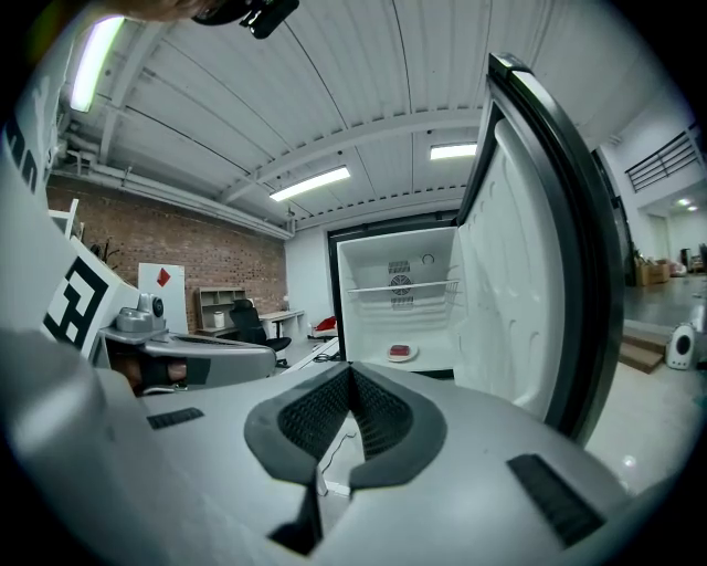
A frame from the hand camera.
Estimate how far from the lens the plate located at (401,353) is.

0.56 metres.

Please tell me the depth of pixel (316,142) as seen from the camera.

1.64 metres.

Estimate the camera's range to pixel (293,353).

3.02 metres.

Let me know whether pixel (223,191) is farther from the camera than 1 metre.

Yes.

Is it pixel (401,227) or pixel (304,132) that's farther from the camera?

Pixel (304,132).

distance camera pixel (294,410)

0.06 metres.

What depth does the camera see pixel (454,169) at?

2.25 metres.

Estimate the real-world distance between the plate located at (401,353) and pixel (316,142).

2.29 metres.

